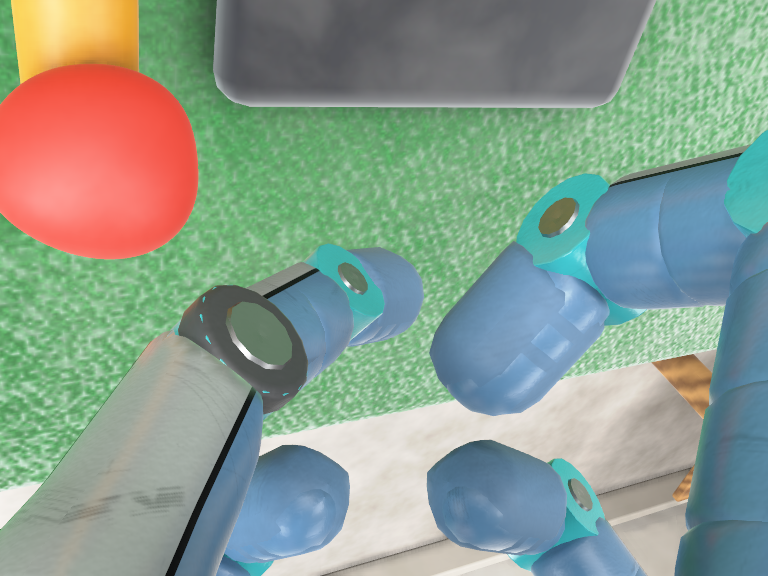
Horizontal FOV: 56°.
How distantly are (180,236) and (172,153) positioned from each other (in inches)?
8.70

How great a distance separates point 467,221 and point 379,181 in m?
0.074

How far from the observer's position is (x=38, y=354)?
1.238 ft

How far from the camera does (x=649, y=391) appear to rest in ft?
7.883

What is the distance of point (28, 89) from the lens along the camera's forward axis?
14.6 cm

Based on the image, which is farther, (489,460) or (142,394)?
(489,460)

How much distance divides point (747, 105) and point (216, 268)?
0.361 m

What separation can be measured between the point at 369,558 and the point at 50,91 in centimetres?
241.4

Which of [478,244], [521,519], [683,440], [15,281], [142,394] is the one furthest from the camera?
[683,440]

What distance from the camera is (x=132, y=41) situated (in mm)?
162

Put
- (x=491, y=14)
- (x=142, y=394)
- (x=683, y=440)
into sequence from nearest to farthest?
(x=142, y=394) < (x=491, y=14) < (x=683, y=440)

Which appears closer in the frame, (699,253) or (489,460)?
(699,253)

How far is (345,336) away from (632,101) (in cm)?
38.7

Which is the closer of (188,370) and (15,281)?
(188,370)

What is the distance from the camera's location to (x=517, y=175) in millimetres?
433

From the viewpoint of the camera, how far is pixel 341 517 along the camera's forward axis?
0.105m

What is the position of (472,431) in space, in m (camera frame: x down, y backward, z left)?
(0.421, -2.109, -0.260)

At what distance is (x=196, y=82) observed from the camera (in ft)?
1.041

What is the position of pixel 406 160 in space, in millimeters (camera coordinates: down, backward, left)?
(-70, -392, -12)

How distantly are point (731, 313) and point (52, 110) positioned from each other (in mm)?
131

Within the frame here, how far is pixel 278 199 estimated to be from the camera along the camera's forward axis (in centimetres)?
37.5

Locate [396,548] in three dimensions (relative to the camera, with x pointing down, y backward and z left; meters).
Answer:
(0.872, -2.403, -0.042)

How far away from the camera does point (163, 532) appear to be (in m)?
0.054
